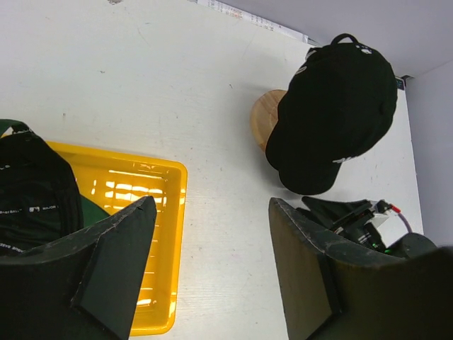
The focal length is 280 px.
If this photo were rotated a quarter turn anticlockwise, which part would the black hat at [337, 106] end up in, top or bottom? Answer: Top
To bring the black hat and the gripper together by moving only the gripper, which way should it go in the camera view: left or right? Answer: Right
